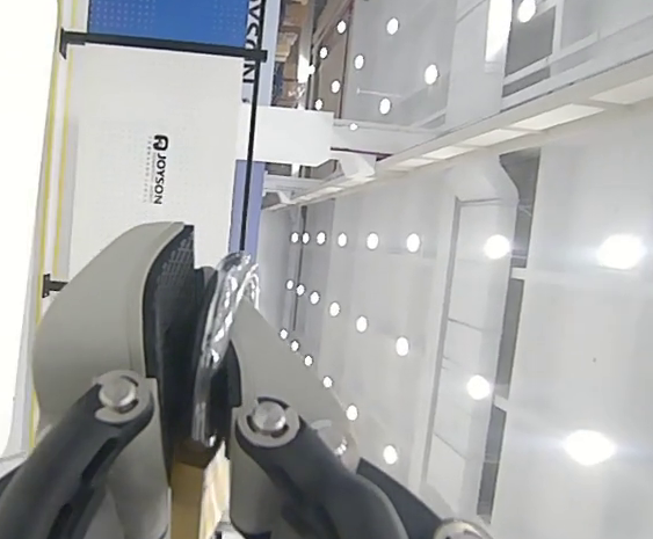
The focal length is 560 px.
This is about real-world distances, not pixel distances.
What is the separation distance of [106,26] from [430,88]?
5080 millimetres

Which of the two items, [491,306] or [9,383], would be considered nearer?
[9,383]

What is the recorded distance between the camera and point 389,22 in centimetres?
777.6

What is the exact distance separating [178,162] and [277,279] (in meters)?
6.031

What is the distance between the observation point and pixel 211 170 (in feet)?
10.744

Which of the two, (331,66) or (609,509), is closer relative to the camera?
(609,509)

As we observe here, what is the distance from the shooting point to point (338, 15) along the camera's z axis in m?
8.214

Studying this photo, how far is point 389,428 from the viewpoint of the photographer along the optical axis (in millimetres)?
8417

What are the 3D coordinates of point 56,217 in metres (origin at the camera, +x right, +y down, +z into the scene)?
(-1.628, -0.324, 3.144)

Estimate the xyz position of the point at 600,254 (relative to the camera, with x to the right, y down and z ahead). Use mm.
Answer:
(2589, -140, 5874)

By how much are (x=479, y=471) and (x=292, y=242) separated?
4274 millimetres

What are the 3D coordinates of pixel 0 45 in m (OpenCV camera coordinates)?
(-0.304, -0.215, 0.475)

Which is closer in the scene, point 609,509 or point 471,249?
point 609,509

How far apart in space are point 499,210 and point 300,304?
11.914ft

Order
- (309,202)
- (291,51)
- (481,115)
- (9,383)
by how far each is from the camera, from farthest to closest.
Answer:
(309,202)
(291,51)
(481,115)
(9,383)

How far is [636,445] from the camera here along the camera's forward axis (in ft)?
18.478

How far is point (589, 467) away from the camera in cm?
598.7

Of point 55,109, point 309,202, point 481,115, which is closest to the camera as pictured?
point 55,109

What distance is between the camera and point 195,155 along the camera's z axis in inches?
128.03

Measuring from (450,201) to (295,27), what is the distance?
3416mm

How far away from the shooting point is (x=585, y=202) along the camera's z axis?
5977mm

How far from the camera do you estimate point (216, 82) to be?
127.32 inches

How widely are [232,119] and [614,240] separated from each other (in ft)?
13.456
